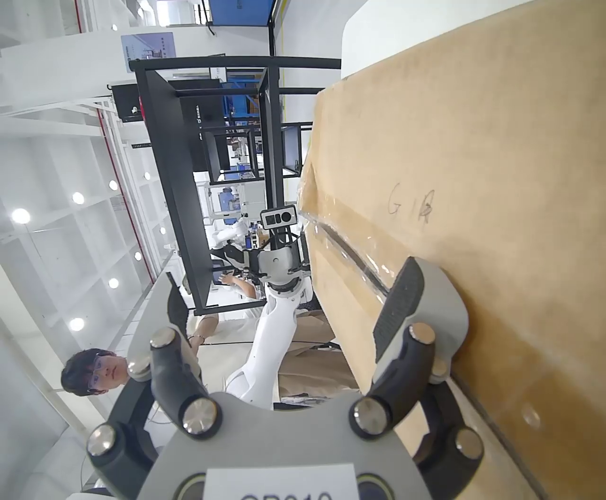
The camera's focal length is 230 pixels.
| the surface at (491, 489) depth estimate | 78 millimetres |
| the surface at (503, 268)–the surface at (381, 289) distance | 73 millimetres |
| the surface at (105, 336) z distance from camera | 3930 millimetres |
| distance from the surface at (402, 273) to the surface at (130, 392) | 105 millimetres |
| true distance the surface at (323, 366) to the surface at (491, 489) | 989 millimetres |
| the surface at (323, 366) depth | 983 millimetres |
| far object the surface at (503, 268) vs the surface at (402, 273) | the surface at (402, 273) |
